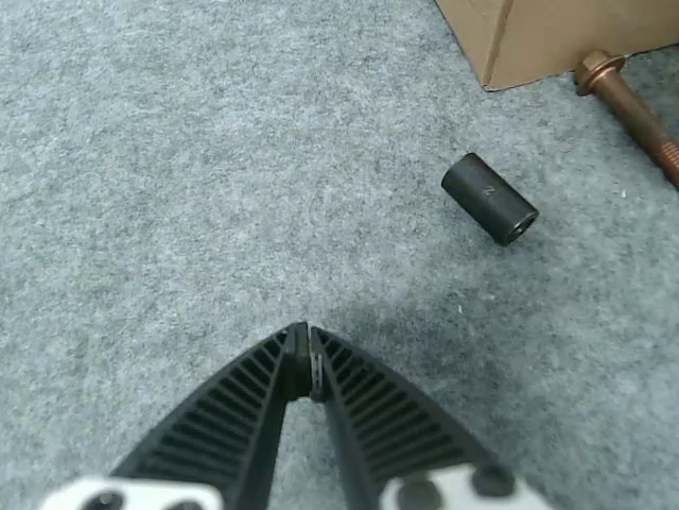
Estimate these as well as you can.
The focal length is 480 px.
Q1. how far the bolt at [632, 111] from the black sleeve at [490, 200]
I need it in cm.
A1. 7.6 cm.

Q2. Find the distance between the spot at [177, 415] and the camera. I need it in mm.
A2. 92 mm.

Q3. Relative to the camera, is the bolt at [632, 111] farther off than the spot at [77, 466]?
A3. Yes.

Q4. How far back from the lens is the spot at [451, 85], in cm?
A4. 21.8 cm.

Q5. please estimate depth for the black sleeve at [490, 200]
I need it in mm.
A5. 174 mm.

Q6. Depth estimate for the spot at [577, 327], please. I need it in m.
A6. 0.169 m.

